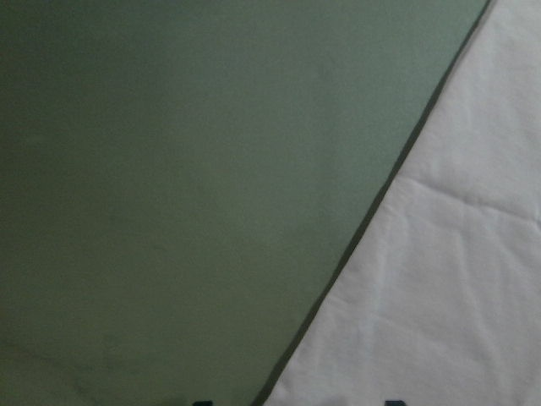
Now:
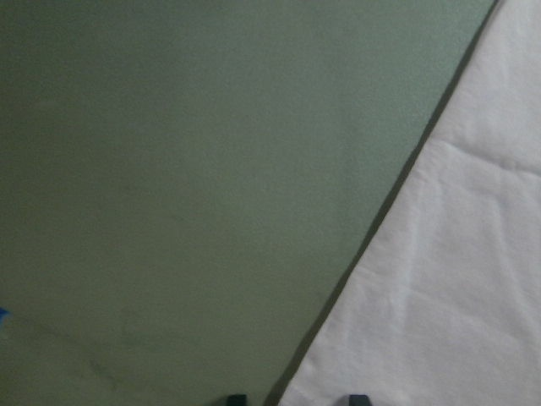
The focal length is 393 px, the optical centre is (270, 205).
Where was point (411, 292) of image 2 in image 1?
[379, 319]
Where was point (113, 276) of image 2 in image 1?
[97, 303]
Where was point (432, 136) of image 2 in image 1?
[399, 174]
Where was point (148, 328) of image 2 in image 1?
[129, 353]
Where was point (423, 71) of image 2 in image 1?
[392, 113]
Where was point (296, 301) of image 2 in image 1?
[270, 327]
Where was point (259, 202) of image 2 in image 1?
[237, 234]
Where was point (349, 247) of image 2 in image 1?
[321, 276]
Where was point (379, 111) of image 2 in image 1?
[351, 149]
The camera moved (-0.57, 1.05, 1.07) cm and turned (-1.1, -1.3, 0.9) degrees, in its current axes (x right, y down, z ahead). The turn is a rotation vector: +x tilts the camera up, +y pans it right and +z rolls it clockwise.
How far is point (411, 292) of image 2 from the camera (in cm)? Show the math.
Same point in image 1: (379, 319)
Lens distortion: small
Without the rotation = (379, 319) rotated by (1.1, 1.3, -0.9) degrees = (390, 310)
Disparity in x = 390 - 411 = -21 px
Pixels from centre = 390 - 270 = 120 px
Depth = (focal length * move right - pixels from centre * move ahead) / disparity = (393 * (-0.57) - 120 * 1.07) / (-21) = (-224.01 - 128.4) / (-21) = -352.41 / (-21) = 16.8 cm
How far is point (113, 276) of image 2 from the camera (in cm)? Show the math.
Same point in image 1: (97, 303)
Lens distortion: small
Without the rotation = (97, 303) rotated by (1.1, 1.3, -0.9) degrees = (110, 297)
Disparity in y = 297 - 276 = 21 px
Pixels from centre = 297 - 205 = 92 px
Depth = (focal length * move down - pixels from centre * move ahead) / disparity = (393 * 1.05 - 92 * 1.07) / 21 = (412.65 - 98.44) / 21 = 314.21 / 21 = 15.0 cm
